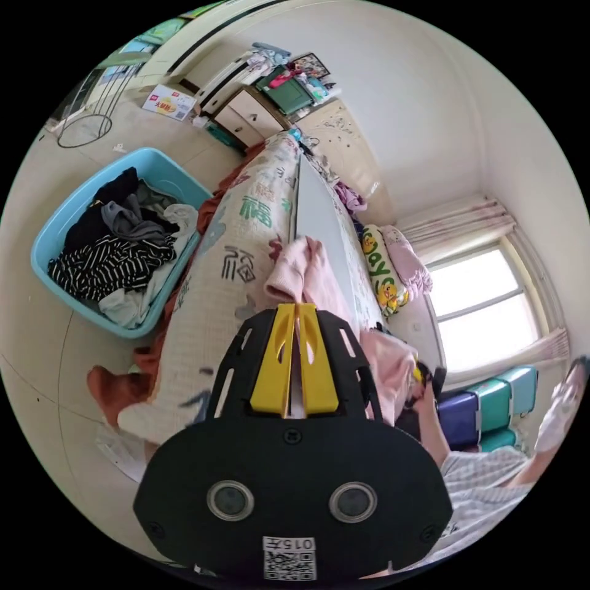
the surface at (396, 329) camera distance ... 193.5 cm.
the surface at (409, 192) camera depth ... 196.4 cm.
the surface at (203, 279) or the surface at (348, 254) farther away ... The surface at (348, 254).
